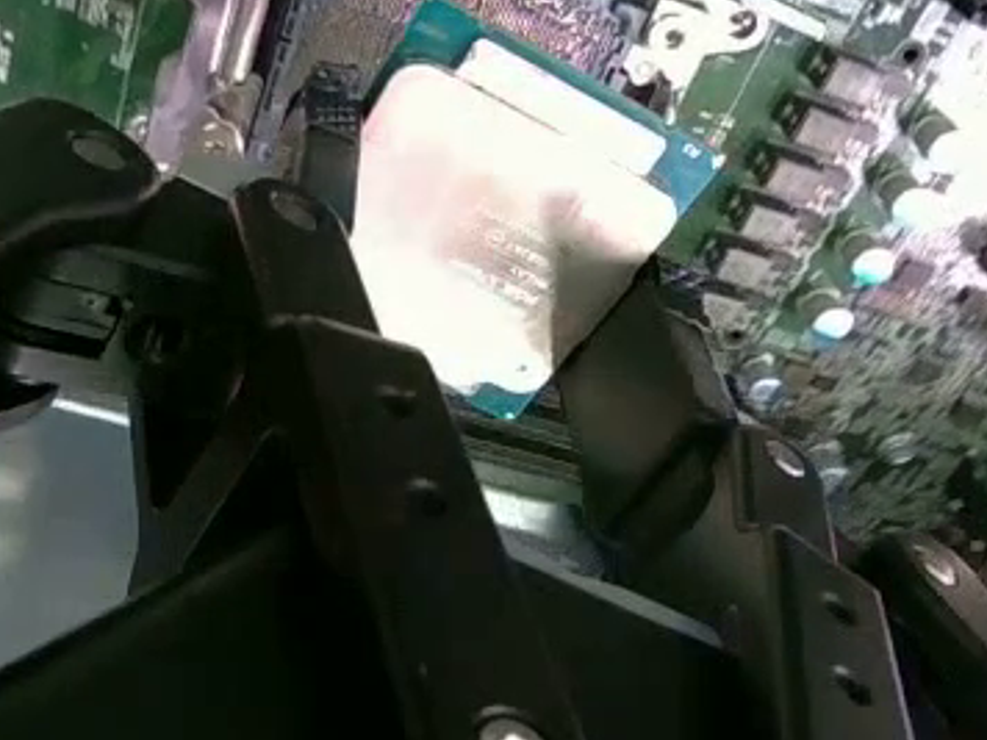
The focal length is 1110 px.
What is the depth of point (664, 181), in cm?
14.5
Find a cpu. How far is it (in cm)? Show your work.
Position in the image: (497, 239)
Edges: (361, 128), (619, 295)
Size in the image = √((619 - 361)² + (295 - 128)²) = 307 px
True size ≈ 4.3 cm
Depth = focal length · true size / size in the image = 1110 · 4.3 / 307 = 15.5 cm
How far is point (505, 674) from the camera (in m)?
0.066
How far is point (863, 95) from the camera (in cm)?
19.4
